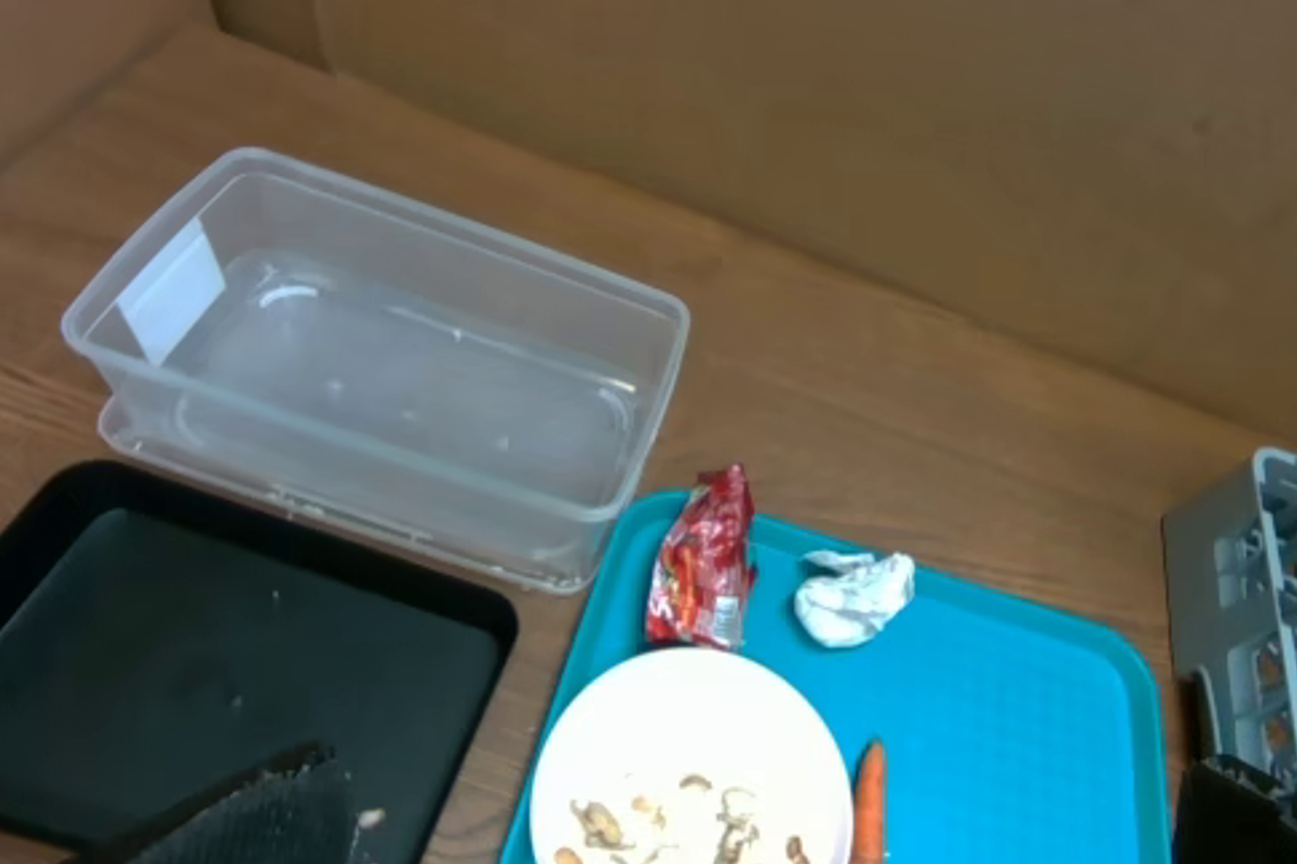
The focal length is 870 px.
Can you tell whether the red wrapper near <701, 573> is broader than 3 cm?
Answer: Yes
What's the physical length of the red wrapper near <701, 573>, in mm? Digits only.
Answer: 114
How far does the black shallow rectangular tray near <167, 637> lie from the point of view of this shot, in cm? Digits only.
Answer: 48
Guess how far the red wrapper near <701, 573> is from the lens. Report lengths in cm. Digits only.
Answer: 57
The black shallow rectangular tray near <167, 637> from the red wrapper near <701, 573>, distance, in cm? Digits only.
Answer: 31
